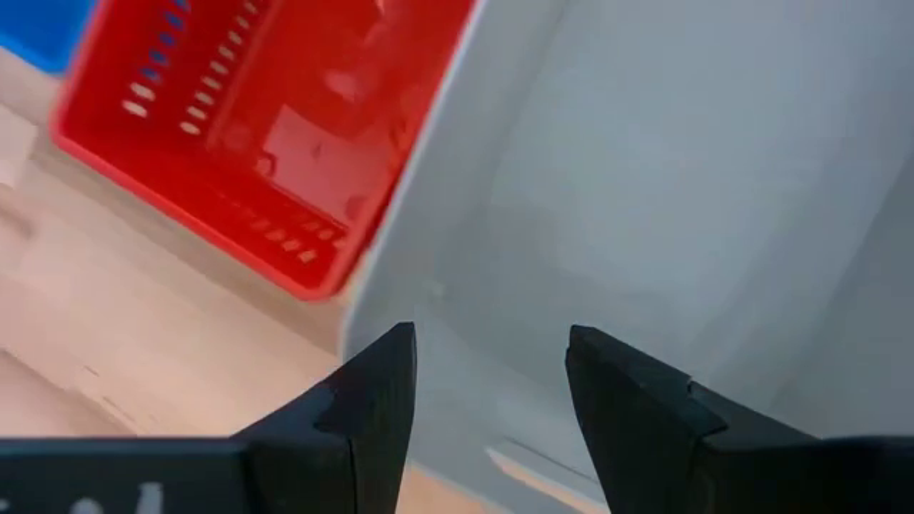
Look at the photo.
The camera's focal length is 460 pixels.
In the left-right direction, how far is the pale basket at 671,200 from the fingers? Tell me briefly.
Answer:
From here, 8.3 centimetres right.
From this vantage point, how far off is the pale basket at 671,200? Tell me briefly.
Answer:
I'd estimate 19.8 centimetres.
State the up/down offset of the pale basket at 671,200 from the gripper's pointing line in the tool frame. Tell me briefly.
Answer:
Jog 1.0 centimetres up.
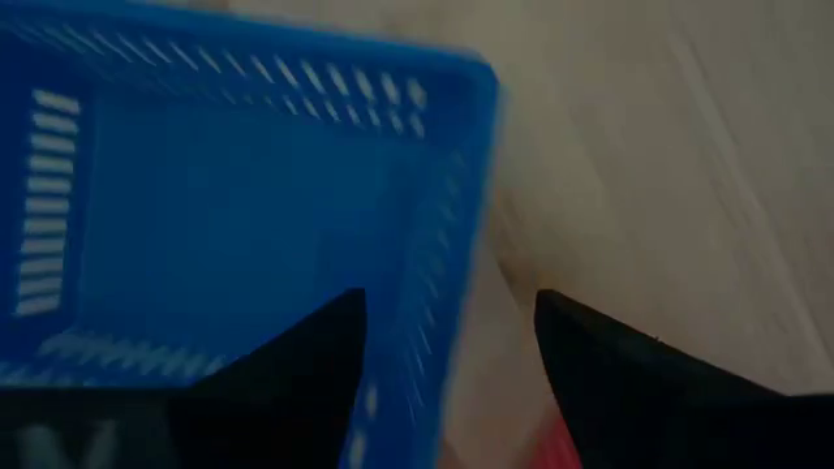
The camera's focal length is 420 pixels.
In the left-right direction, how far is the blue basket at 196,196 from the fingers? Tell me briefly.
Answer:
From here, 9.2 centimetres left.
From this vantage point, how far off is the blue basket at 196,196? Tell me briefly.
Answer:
I'd estimate 15.3 centimetres.
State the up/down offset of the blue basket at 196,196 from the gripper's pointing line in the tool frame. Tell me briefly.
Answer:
Jog 1.8 centimetres up.
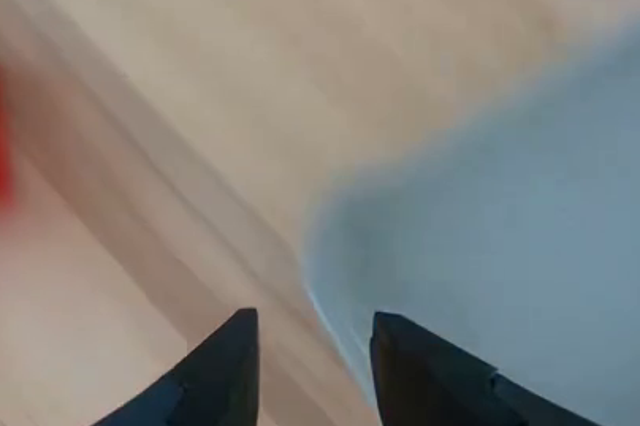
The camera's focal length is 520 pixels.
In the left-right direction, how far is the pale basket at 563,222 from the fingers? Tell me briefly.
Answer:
From here, 11.2 centimetres right.
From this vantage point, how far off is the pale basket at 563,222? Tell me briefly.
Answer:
I'd estimate 21.4 centimetres.
